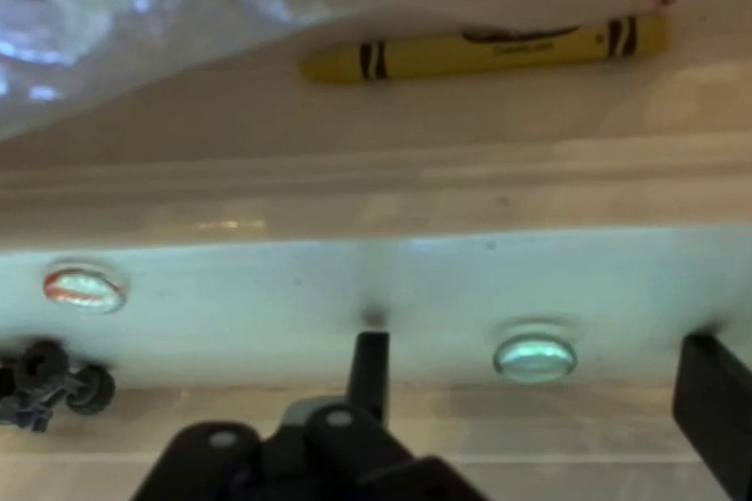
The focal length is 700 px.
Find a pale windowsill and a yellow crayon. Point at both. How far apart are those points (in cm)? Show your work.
Pale windowsill: at (245, 288), depth ≈ 14.4 cm
Yellow crayon: at (485, 52), depth ≈ 17.0 cm
Offset across the image ≈ 7.8 cm
Depth offset = 17.0 - 14.4 = 2.6 cm
Straight-line distance = sqrt(offset across the image^2 + depth offset^2) = sqrt(7.8^2 + 2.6^2) = 8.2 cm
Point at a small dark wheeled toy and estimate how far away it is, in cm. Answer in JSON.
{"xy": [24, 384], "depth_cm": 17.3}
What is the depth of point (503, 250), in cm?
12.7
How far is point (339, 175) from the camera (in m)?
0.136
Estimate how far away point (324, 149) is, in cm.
18.1
